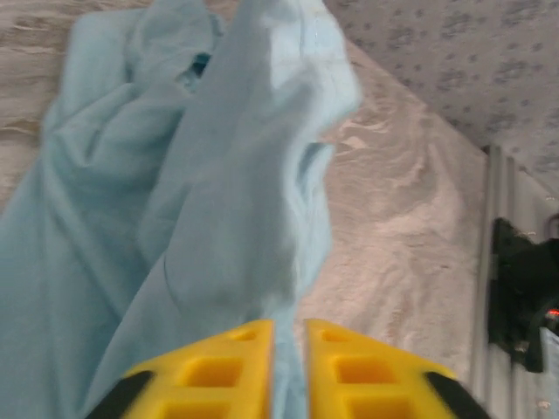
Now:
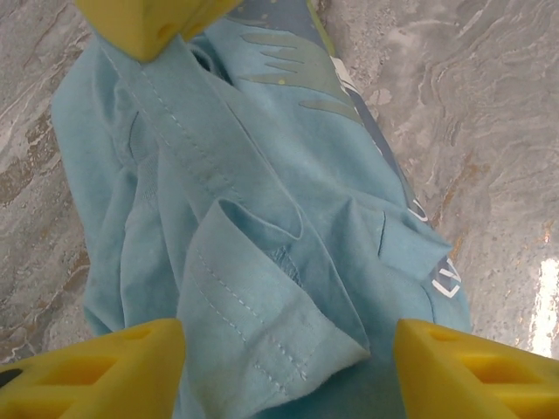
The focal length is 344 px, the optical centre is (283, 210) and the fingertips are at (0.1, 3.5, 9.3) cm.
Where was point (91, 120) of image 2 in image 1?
[110, 46]
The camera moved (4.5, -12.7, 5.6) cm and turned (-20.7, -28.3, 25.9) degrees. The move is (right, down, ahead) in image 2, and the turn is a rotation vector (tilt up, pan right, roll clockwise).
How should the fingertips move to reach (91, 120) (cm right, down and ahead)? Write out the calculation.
Match in image 1: (110, 46)
Lens distortion: small
Corrected for the turn = (110, 46) rotated by (20.7, 28.3, -25.9) degrees = (191, -25)
Disparity in y = -25 - 120 = -145 px
Pixels from centre = -25 - 210 = -235 px
Depth = (focal length * move down - pixels from centre * move ahead) / disparity = (344 * (-12.7) - (-235) * 5.6) / (-145) = (-4368.8 - (-1316)) / (-145) = -3052.8 / (-145) = 21.1 cm
Right of the camera: about -12.0 cm
Down from the camera: about -5.6 cm
From the fingertips = (right, down, depth) - fingertips = (-12.0, -5.6, 21.1) - (0.1, 3.5, 9.3) = (-12.1, -9.1, 11.8) cm
Between the fingers? no
